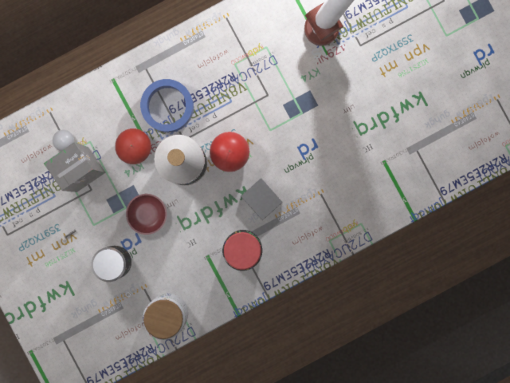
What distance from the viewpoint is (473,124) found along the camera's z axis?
8.428 ft

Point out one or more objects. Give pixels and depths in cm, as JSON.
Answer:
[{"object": "ball", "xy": [62, 140], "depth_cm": 252.6}]

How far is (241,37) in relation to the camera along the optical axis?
257.1 cm

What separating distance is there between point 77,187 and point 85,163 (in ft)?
0.452

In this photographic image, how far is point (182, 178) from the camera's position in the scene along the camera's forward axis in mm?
2321

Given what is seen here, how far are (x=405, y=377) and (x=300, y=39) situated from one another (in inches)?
27.44

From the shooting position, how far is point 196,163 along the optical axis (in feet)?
7.603

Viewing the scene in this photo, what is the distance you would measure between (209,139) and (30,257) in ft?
1.398

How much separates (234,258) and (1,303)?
1.629 ft

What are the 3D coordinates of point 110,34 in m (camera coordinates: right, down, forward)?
(-0.380, -0.412, 3.389)

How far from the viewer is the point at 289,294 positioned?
11.086 ft

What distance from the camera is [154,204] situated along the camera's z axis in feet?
8.405

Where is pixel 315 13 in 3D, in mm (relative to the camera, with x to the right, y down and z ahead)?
(114, -336, 2439)

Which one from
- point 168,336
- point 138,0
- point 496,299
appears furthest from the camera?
point 138,0

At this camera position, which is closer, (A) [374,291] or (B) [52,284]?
(B) [52,284]

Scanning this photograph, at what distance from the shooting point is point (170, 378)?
11.076 ft

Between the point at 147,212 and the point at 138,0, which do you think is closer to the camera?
the point at 147,212

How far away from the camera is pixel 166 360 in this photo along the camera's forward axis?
337.7cm
